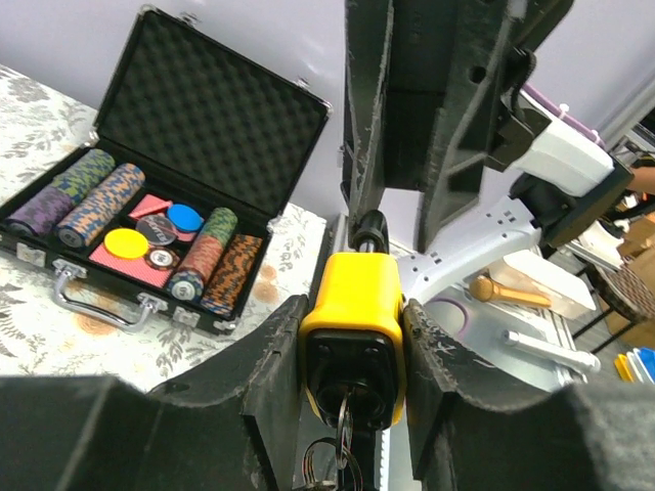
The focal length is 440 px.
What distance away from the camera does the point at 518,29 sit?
25.9 centimetres

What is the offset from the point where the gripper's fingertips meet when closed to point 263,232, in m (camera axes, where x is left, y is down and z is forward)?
(0.107, -0.040, 0.548)

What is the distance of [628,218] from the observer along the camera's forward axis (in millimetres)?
1234

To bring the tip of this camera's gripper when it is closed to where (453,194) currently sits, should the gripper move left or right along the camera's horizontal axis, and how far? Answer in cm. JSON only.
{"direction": "right", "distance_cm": 5.3}

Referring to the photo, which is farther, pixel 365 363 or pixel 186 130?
pixel 186 130

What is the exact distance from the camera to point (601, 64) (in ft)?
2.099

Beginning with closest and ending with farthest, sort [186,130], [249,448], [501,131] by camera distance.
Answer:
[249,448] → [501,131] → [186,130]

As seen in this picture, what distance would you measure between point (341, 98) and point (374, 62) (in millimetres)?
568

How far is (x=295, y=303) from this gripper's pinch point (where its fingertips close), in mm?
23

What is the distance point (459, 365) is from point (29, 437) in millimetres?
71

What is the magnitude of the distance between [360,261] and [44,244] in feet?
1.624

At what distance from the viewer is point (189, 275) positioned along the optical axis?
1.872ft

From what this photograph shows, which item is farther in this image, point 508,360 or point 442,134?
point 508,360

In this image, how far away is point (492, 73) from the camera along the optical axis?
0.188 metres

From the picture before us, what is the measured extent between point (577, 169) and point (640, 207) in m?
0.987

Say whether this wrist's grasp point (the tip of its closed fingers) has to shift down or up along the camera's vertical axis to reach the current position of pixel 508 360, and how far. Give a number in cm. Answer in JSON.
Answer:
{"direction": "down", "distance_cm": 19.4}

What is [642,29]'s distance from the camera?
0.602 meters

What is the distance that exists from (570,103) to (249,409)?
0.780 meters

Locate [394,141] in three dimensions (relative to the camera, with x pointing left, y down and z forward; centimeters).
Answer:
(-3.3, -5.0, 21.2)

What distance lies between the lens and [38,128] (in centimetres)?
68.7

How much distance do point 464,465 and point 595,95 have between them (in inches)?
30.83

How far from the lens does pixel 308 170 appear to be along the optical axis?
83.1 centimetres

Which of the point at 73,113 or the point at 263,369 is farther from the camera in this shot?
the point at 73,113

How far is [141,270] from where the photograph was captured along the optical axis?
0.563 metres

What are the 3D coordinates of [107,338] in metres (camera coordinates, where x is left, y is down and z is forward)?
(0.246, 0.105, 0.511)

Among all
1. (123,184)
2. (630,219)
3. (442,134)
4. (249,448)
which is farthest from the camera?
(630,219)

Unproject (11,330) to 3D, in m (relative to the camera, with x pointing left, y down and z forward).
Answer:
(0.326, 0.089, 0.475)
